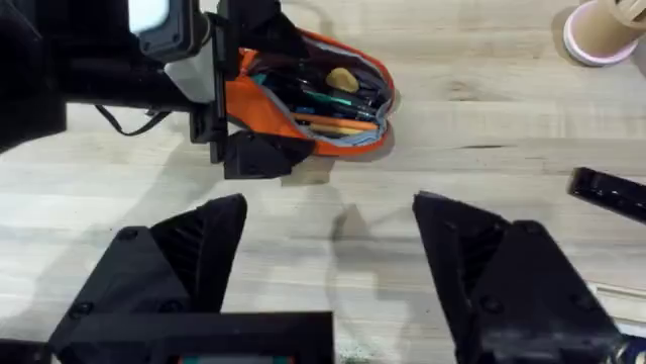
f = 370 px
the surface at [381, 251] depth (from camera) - 455 millimeters
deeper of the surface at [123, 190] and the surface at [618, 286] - The surface at [123, 190]
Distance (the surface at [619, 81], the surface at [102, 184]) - 678 millimeters
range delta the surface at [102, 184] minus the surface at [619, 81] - 68 millimeters
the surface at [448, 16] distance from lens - 479 millimeters
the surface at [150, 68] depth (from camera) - 284 millimeters
